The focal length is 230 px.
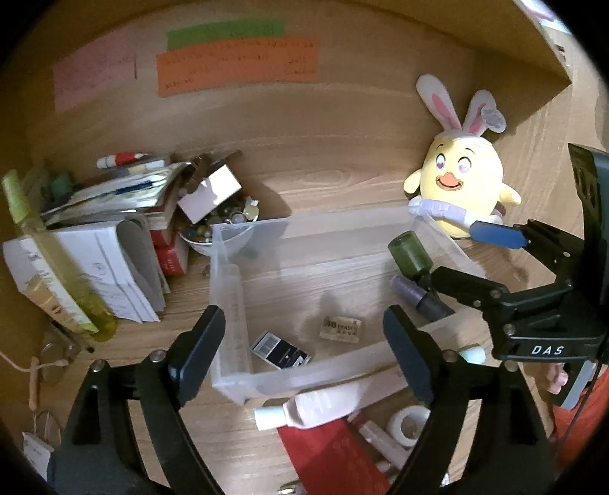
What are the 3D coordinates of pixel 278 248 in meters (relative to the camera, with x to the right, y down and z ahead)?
(-0.030, 0.003, 0.272)

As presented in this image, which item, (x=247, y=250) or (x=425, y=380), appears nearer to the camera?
(x=425, y=380)

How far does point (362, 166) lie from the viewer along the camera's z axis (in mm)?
370

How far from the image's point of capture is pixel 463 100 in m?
0.312

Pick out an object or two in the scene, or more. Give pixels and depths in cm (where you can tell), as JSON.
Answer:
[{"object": "tan eraser", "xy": [340, 328], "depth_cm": 21.9}, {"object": "clear plastic bin", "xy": [228, 304]}, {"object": "white squeeze tube", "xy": [315, 405], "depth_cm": 16.4}, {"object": "barcode", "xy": [279, 348], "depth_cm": 20.3}]

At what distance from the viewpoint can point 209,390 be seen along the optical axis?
176 millimetres

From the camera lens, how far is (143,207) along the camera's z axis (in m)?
0.167

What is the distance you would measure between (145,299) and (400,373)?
0.268 m

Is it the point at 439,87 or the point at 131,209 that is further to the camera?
the point at 439,87

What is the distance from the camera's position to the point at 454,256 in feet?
0.761

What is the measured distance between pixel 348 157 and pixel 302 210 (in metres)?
0.117

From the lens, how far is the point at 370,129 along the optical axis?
1.077ft

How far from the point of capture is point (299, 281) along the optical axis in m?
0.283

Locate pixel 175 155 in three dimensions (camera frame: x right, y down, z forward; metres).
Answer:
(-0.176, -0.124, 0.266)

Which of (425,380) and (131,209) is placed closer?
(425,380)

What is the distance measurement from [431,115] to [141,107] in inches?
18.09

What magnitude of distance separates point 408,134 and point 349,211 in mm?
220

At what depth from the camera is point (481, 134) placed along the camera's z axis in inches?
10.90
